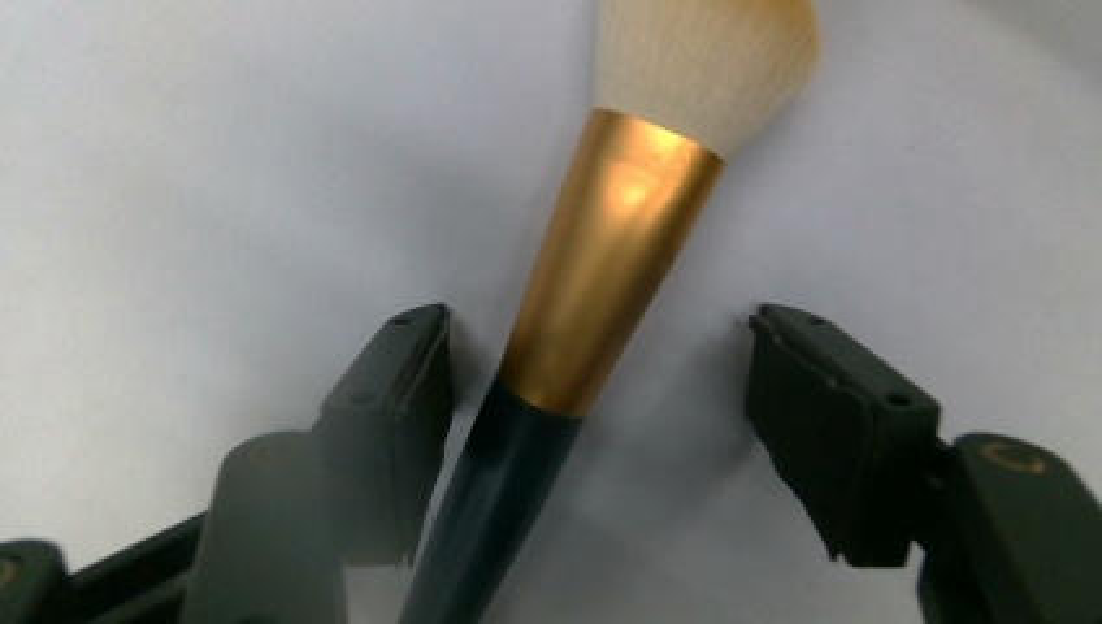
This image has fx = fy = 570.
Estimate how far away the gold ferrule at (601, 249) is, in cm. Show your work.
Real size ~ 4.0 cm
Edge pixels: (527, 399), (663, 127)
Apparent size = sqrt((663 - 527)**2 + (399 - 127)**2) = 304 px
Distance = focal length * real size / apparent size = 570 * 4.0 / 304 = 7.5 cm
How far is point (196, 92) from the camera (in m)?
0.10
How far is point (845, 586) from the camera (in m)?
0.11
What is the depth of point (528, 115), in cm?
9.9
